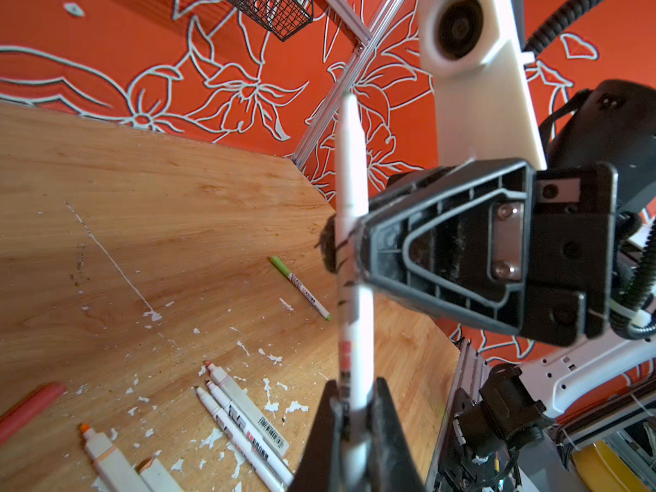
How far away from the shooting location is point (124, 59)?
1.569ft

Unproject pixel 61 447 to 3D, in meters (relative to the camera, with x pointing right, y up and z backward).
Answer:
(-0.191, -0.135, -0.222)

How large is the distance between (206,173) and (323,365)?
0.408 m

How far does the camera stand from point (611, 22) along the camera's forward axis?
0.491 meters

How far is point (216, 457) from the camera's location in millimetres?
266

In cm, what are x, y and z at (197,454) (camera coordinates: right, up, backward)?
(-11.3, -17.1, -26.0)

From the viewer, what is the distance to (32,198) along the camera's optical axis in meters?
0.336

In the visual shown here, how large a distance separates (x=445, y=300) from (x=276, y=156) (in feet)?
2.825

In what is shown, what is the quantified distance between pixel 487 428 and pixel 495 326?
429mm

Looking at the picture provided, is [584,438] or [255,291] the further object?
[584,438]

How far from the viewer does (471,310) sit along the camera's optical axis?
0.094m

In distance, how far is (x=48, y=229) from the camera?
0.322 m

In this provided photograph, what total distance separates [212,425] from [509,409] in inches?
15.45

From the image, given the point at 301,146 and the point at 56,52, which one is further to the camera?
the point at 301,146

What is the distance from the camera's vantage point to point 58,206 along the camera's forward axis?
0.345 meters

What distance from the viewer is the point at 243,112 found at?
691 mm
